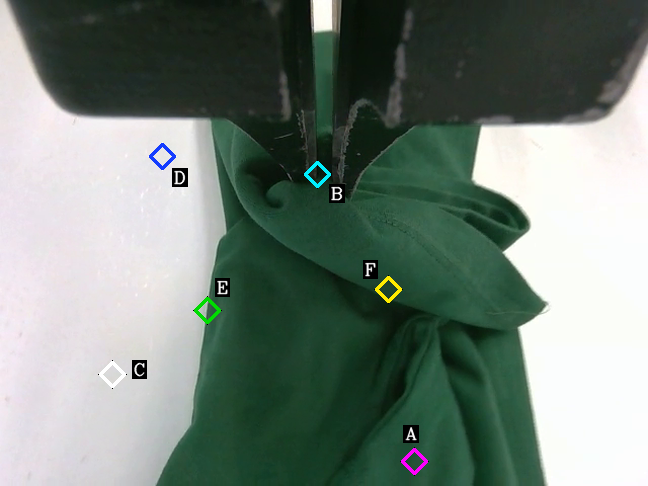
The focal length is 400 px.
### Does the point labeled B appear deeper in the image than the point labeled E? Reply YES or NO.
NO

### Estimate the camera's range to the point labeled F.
161 mm

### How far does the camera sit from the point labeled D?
220 mm

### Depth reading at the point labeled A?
164 mm

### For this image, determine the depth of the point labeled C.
178 mm

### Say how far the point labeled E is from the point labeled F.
84 mm

